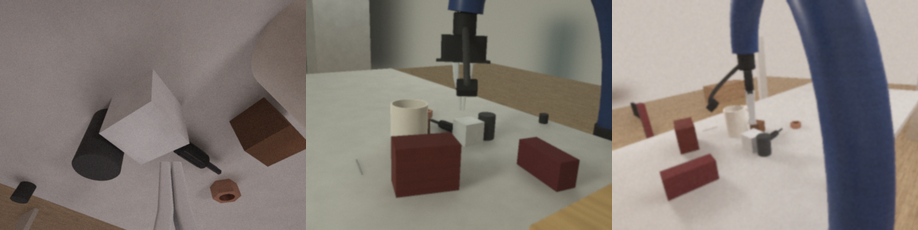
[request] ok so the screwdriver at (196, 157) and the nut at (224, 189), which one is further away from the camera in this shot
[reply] nut
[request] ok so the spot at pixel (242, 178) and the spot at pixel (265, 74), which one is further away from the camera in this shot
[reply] spot at pixel (242, 178)
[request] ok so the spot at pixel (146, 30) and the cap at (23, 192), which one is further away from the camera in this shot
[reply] cap at (23, 192)
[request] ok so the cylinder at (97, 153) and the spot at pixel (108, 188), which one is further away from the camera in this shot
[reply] spot at pixel (108, 188)
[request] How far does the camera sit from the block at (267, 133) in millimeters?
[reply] 146
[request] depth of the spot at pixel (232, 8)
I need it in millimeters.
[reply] 120
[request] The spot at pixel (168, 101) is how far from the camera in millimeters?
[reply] 141
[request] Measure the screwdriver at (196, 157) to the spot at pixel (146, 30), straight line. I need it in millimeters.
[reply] 148
